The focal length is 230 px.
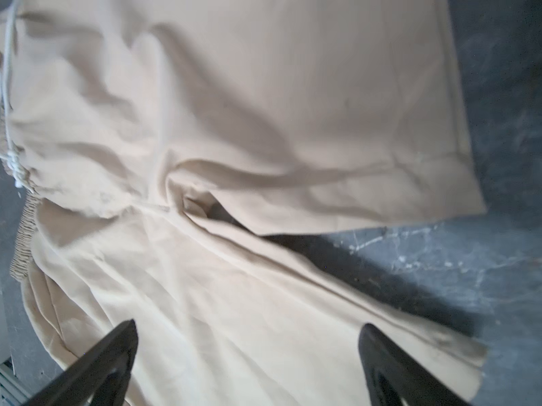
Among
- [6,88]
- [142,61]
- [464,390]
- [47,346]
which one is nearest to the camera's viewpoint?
[464,390]

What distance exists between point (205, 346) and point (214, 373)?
0.088ft

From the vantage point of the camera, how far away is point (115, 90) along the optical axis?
208mm

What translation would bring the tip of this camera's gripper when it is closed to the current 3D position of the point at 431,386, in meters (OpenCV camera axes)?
(0.056, -0.001, -0.023)

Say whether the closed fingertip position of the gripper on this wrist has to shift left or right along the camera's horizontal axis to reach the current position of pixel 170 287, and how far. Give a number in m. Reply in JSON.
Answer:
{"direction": "left", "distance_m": 0.096}

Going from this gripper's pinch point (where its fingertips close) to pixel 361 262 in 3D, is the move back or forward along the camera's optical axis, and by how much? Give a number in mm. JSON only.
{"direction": "forward", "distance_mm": 72}

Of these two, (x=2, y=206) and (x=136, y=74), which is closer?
(x=136, y=74)

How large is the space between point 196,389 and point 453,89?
0.320 metres

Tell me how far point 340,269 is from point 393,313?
3.9 centimetres

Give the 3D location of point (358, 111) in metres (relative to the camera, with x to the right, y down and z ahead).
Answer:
(0.056, -0.056, 0.155)

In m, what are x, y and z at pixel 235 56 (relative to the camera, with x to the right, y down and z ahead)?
(-0.029, -0.108, 0.177)

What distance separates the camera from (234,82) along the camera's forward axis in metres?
0.179

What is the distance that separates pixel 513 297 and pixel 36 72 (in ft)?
1.476

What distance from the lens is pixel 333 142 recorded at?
16.2 centimetres

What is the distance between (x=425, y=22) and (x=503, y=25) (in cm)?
3.4

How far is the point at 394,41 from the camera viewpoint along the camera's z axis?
0.145 metres

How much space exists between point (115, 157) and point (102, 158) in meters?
0.016

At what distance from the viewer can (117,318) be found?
0.266 meters

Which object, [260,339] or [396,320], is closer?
[396,320]

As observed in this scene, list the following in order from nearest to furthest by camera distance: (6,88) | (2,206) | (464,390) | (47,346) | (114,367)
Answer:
(114,367), (464,390), (6,88), (47,346), (2,206)

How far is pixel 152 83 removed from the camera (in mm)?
193

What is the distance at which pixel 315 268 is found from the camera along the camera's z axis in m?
0.169

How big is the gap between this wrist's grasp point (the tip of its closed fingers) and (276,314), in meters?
0.104

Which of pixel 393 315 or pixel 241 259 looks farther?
pixel 241 259

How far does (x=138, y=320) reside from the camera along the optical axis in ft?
0.845

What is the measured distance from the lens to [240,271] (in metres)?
0.197

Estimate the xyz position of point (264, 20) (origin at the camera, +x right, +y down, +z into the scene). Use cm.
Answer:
(-0.6, -12.6, 16.8)
